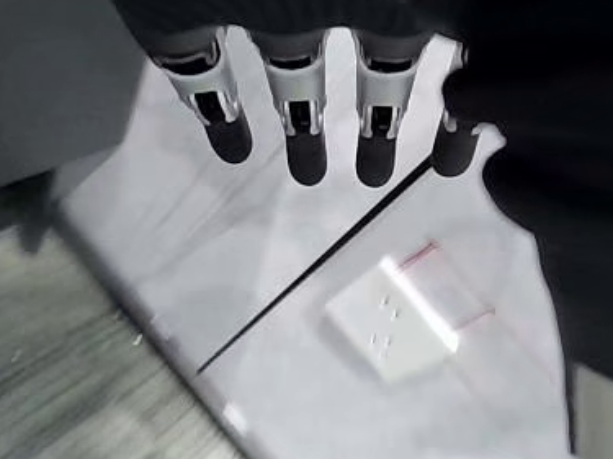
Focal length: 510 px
Tell me if the spot at 468,157 is beyond 100 millimeters from the camera.

yep

Give me the depth of the spot at 157,324. Answer in mm.

roughly 686 millimeters

Would the spot at 170,211 be farther from the viewpoint than the spot at 365,368?

yep

